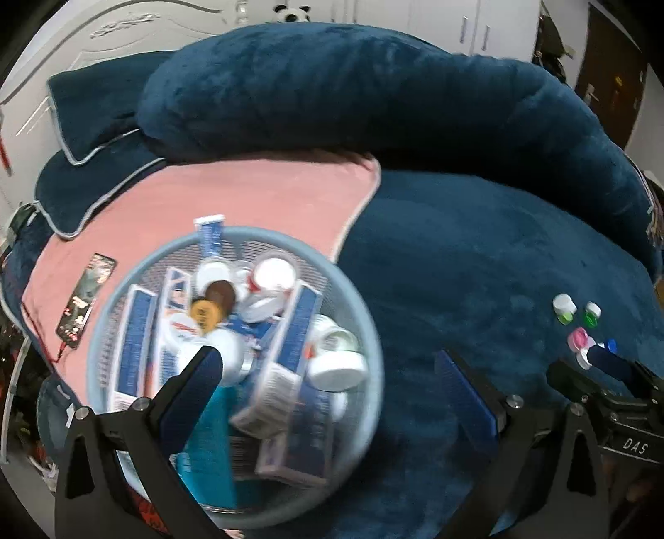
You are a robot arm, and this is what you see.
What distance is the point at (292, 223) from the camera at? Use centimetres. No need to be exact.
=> The camera is 35 cm from the point at (292, 223).
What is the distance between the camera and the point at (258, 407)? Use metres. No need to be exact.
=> The camera is 0.12 m from the point at (258, 407).
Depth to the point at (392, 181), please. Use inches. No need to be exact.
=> It's about 18 in away.
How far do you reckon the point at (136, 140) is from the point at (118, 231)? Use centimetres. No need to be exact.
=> Straight line: 29 cm.
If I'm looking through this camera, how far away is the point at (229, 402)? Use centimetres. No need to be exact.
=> That's 14 cm.
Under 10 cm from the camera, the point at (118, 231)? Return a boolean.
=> false
